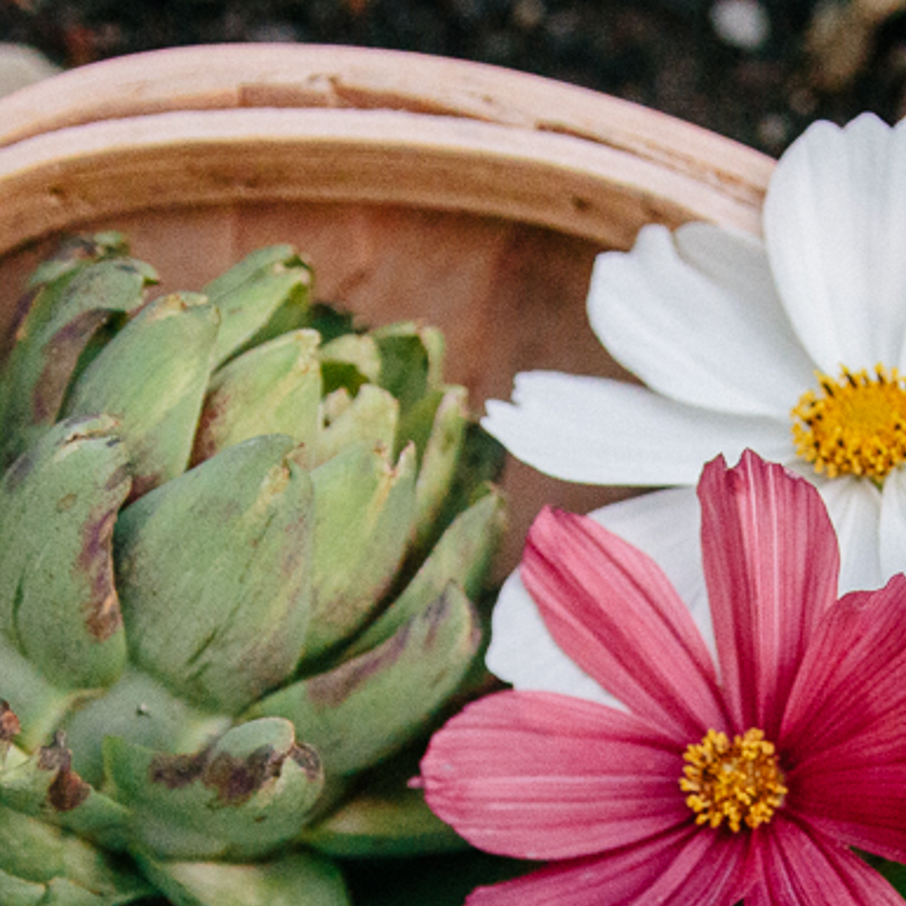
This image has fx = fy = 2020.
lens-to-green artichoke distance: 23.2 centimetres
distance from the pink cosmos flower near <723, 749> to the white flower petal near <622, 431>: 5.0 centimetres
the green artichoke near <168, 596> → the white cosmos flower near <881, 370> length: 9.2 centimetres
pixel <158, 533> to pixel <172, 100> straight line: 7.5 centimetres
